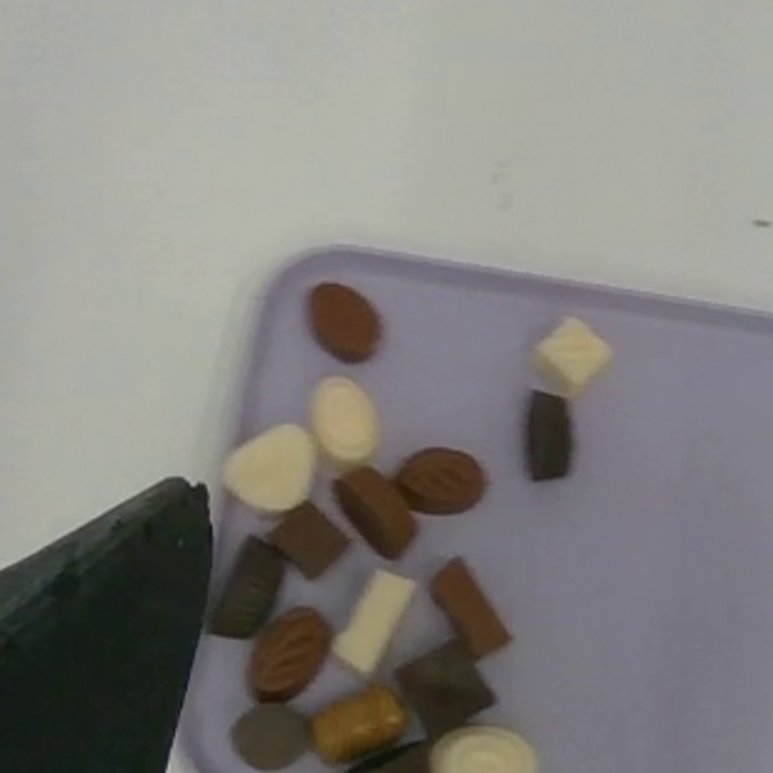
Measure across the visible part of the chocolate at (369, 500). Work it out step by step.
Physical size ≈ 3.5 cm
Endpoints: (348, 470), (404, 549)
Size in the image = √((404 - 348)² + (549 - 470)²) = 97 px
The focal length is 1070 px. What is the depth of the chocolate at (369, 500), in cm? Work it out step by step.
Distance = focal length × physical size / size in the image = 1070 × 3.5 / 97 = 38.6 cm
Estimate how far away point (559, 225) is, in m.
0.481
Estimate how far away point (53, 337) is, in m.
0.414
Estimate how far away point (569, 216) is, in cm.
48.4
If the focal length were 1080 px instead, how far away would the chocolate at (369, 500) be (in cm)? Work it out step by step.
Distance = focal length × physical size / size in the image = 1080 × 3.5 / 97 = 39.0 cm
